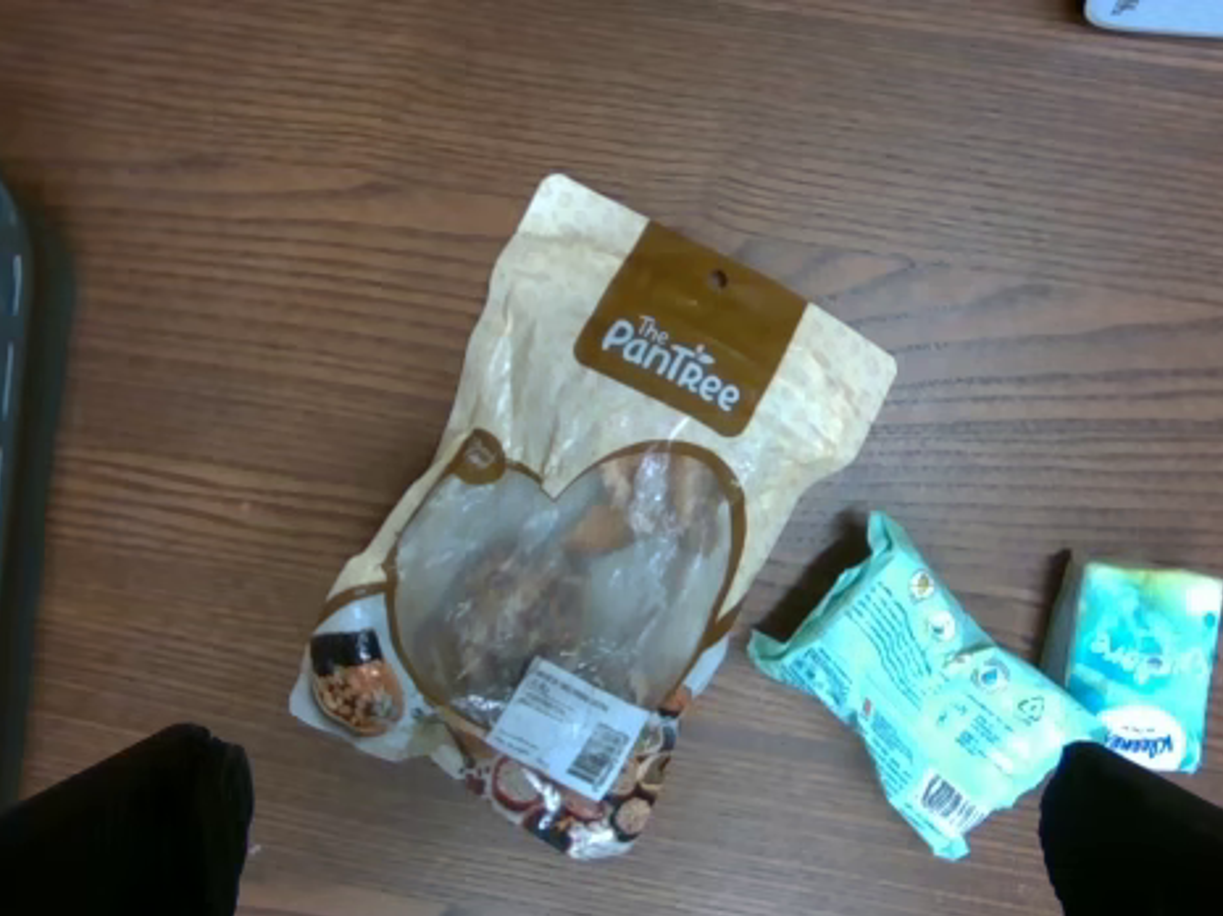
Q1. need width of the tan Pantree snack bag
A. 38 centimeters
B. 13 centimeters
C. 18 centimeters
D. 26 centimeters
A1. B.

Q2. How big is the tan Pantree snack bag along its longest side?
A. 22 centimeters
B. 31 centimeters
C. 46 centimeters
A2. A.

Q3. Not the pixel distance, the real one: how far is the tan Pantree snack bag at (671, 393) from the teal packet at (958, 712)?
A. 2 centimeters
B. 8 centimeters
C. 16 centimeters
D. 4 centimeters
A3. C.

